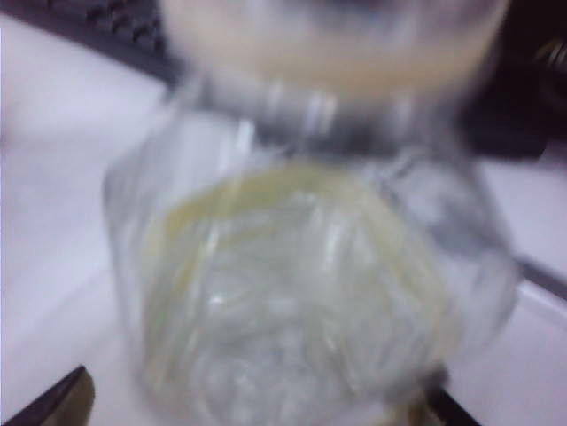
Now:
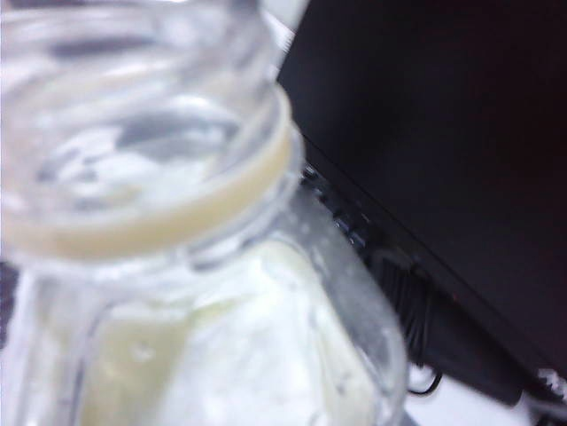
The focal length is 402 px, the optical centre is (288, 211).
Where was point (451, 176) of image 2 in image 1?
out of view
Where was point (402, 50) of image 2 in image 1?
out of view
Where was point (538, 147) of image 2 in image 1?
out of view
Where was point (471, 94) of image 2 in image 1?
out of view
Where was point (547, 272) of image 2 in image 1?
out of view
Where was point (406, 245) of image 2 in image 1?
out of view
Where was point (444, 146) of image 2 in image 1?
out of view
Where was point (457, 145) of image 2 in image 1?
out of view
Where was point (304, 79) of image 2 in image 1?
out of view
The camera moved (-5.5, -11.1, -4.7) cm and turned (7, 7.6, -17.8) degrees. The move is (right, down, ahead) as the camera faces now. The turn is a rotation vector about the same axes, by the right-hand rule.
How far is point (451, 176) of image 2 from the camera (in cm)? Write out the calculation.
Same point in image 1: out of view, so can't triangulate
Depth by eye ≈ 24.0 cm
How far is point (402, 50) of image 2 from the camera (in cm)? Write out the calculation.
Same point in image 1: out of view, so can't triangulate
Depth by eye ≈ 23.1 cm
